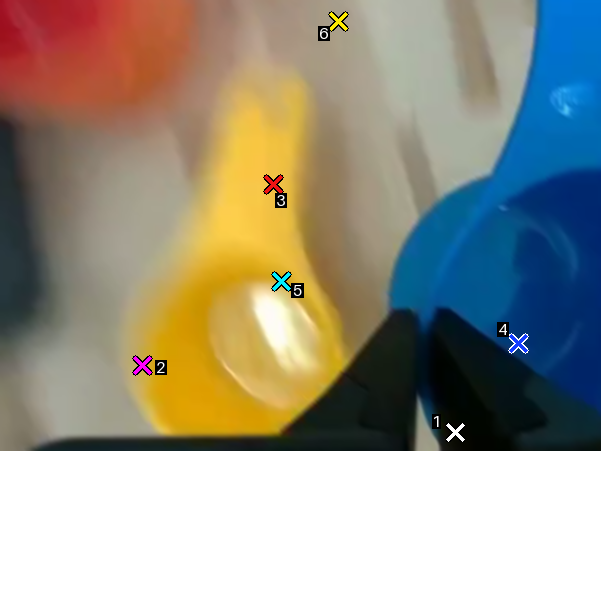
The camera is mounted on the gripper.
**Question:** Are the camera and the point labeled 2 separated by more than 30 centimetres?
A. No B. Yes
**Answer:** A

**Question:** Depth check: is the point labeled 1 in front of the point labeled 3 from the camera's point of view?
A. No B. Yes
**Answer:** B

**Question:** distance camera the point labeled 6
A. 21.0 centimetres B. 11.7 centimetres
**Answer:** A

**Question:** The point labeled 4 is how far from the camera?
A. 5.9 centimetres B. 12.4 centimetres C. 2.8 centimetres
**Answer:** B

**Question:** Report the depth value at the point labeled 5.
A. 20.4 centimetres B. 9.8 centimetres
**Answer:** A

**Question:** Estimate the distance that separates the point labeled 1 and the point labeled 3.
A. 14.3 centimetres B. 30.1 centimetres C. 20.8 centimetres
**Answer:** A

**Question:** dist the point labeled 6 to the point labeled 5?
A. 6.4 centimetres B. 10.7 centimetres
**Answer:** B

